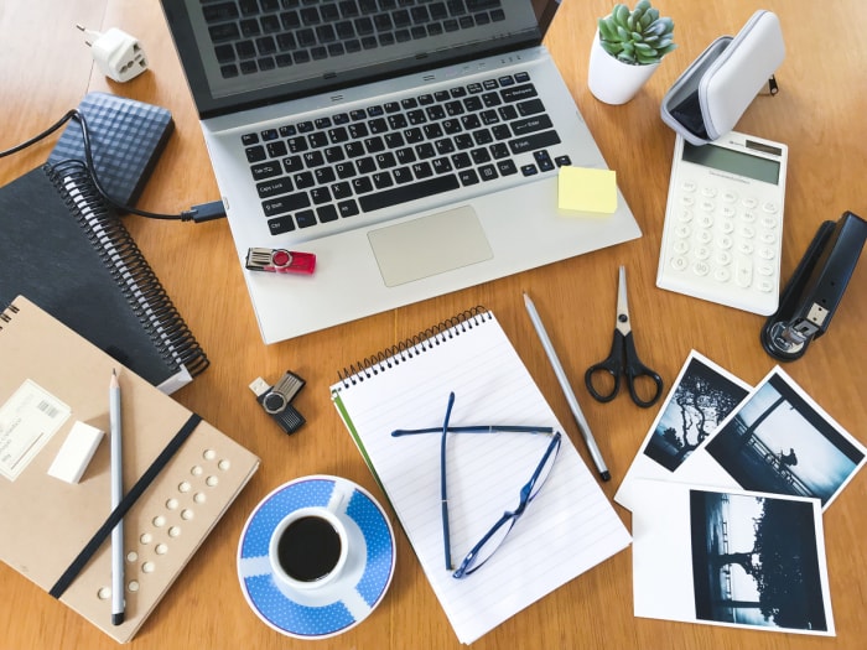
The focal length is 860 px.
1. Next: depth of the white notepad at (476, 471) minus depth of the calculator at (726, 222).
roughly -9.8 centimeters
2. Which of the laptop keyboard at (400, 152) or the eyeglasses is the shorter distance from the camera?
the eyeglasses
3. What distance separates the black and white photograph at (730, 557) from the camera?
roughly 65.1 centimeters
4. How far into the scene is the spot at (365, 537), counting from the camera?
roughly 59.8 centimeters
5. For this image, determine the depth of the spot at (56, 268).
roughly 64.8 centimeters
